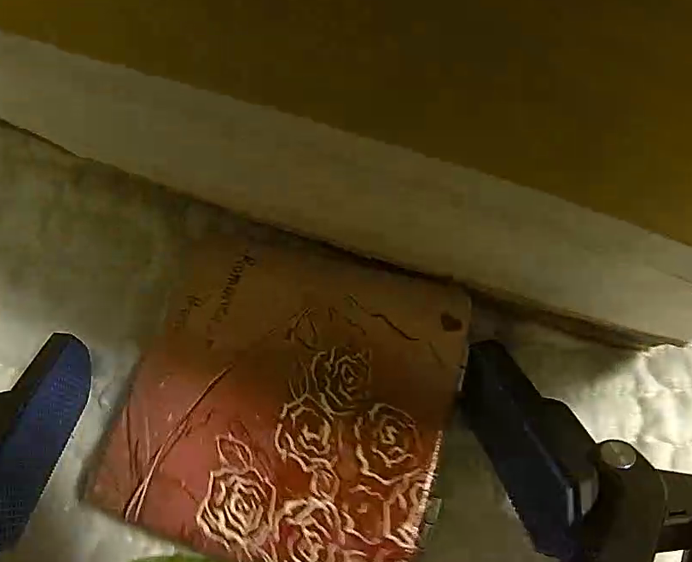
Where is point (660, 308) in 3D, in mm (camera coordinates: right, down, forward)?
(59, 7, 86)

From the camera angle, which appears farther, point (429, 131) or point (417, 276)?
point (417, 276)

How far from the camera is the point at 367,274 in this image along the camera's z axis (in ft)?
0.366

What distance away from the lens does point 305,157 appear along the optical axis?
0.072 m

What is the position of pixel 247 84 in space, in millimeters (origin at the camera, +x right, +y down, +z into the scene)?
(-12, -24, 60)

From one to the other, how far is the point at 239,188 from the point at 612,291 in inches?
2.69

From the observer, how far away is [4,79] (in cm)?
7.5

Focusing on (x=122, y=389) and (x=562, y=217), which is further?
(x=122, y=389)

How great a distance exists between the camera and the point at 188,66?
0.059m

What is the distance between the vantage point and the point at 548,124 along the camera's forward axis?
0.052 m

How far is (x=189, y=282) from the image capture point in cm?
11.5

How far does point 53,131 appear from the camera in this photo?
89 millimetres

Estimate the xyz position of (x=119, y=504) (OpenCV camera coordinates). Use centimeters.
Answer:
(-4.5, 4.8, 9.6)

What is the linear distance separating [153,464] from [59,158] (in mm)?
83

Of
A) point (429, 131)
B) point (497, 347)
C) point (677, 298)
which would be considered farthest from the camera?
point (497, 347)

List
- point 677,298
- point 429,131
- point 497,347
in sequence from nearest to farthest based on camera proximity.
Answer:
point 429,131
point 677,298
point 497,347

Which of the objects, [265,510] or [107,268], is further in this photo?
[107,268]

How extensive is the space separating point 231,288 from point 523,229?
2.56 inches

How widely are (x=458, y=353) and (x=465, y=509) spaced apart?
0.033 metres

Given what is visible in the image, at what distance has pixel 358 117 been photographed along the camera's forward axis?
6.0 cm

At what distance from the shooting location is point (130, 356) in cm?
10.9

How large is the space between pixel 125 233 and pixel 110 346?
2.8cm

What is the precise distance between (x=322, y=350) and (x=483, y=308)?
0.037 metres
